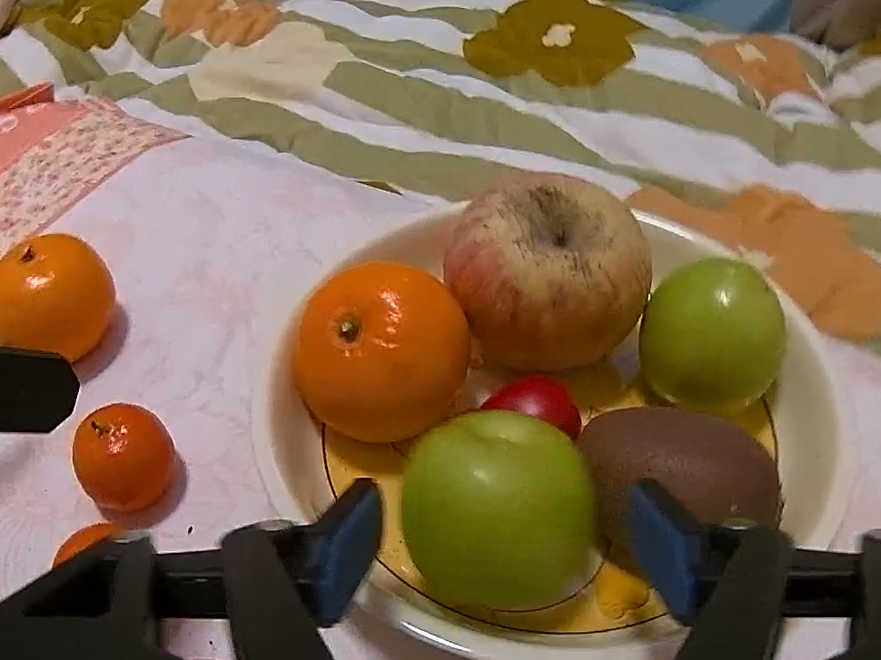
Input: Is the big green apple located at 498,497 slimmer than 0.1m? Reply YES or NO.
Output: YES
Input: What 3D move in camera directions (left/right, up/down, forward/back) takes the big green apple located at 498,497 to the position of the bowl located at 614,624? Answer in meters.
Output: right 0.034m, then down 0.046m, then forward 0.027m
